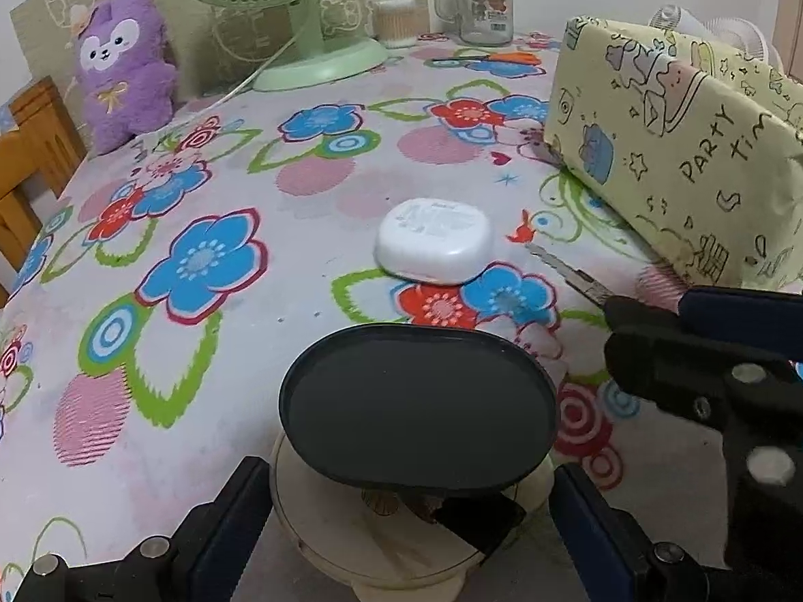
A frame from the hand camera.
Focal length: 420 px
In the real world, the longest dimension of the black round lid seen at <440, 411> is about 0.072 m.
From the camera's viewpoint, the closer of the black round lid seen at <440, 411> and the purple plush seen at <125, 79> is the black round lid.
